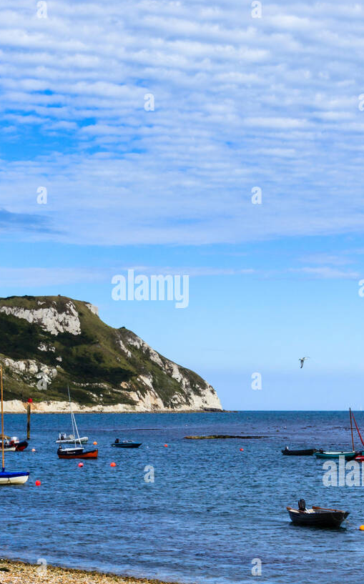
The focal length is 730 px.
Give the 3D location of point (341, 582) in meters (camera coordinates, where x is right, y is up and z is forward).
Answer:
(6.46, -11.82, 29.37)

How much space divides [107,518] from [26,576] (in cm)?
1878

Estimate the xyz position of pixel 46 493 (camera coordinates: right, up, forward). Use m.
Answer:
(-11.44, -17.08, 60.24)

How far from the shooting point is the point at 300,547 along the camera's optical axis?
3699cm

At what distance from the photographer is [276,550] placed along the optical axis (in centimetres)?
3596

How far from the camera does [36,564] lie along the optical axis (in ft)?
103

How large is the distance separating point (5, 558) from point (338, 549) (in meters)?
16.6

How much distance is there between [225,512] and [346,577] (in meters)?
20.6

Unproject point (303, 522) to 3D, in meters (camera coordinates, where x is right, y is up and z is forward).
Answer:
(7.28, -13.93, 43.49)

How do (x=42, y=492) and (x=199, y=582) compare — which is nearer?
(x=199, y=582)

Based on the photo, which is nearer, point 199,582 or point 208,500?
point 199,582

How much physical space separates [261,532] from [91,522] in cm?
1063

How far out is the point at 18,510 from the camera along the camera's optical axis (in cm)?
4968

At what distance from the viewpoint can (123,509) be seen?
50.9 m

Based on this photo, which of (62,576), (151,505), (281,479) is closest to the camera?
(62,576)

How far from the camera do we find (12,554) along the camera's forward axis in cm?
3394

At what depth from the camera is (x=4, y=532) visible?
40474 millimetres

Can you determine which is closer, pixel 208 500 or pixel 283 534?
pixel 283 534

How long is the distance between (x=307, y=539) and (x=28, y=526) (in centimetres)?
1638

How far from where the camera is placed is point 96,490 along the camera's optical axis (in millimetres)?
63148

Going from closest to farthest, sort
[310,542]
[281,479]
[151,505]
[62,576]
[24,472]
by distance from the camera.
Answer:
[62,576]
[310,542]
[151,505]
[24,472]
[281,479]

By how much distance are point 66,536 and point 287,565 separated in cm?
1311

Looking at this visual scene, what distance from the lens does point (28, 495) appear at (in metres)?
58.8
